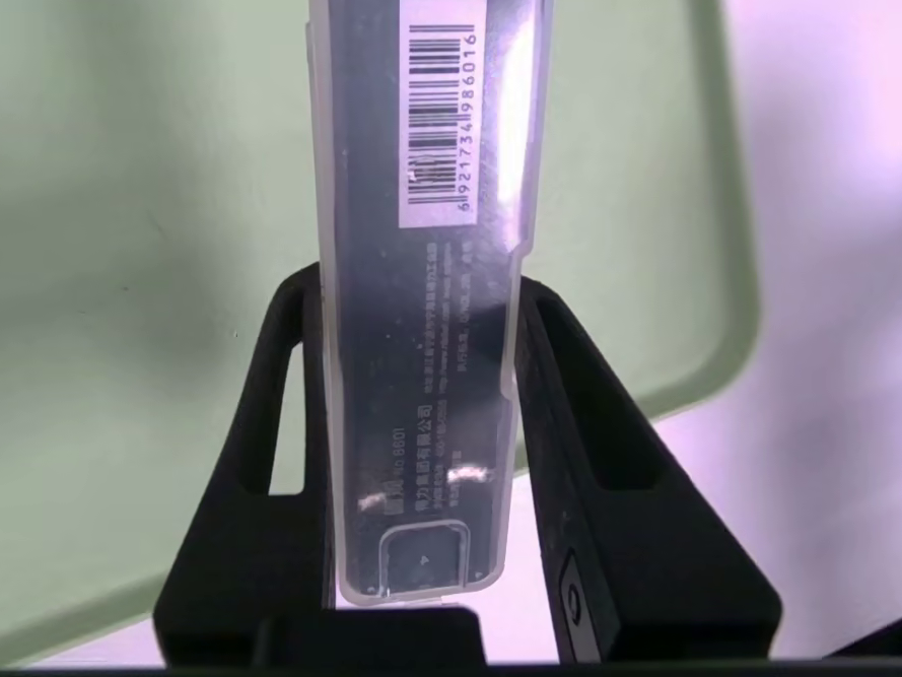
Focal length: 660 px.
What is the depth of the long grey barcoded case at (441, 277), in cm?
13.6
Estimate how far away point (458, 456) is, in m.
0.15
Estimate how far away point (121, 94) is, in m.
0.20
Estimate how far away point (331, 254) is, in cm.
13.2
